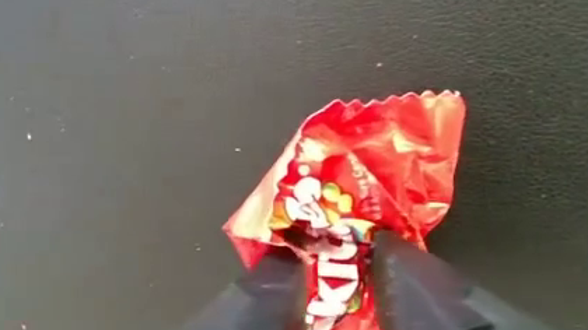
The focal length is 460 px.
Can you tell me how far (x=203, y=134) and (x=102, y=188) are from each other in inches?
1.59

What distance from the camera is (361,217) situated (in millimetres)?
93

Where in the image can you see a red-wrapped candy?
(368, 169)

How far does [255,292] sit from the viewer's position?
0.234ft

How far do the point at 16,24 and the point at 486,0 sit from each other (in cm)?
12.1

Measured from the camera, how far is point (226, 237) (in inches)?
5.00

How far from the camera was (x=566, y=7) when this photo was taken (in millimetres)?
83

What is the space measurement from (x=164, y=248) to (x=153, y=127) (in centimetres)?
3.6

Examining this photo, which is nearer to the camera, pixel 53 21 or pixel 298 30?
pixel 298 30

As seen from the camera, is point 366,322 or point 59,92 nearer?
point 366,322

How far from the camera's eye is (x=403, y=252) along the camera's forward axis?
88 mm

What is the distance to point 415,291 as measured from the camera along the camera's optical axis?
0.075 m

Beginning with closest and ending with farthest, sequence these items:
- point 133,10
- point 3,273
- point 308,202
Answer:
point 308,202, point 133,10, point 3,273

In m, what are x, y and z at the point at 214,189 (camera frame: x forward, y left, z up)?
(0.121, 0.021, -0.007)

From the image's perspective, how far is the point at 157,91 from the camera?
11.7 centimetres

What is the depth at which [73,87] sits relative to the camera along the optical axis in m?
0.127

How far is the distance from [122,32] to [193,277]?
0.230ft

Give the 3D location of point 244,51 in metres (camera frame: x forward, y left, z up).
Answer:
(0.106, 0.011, 0.026)
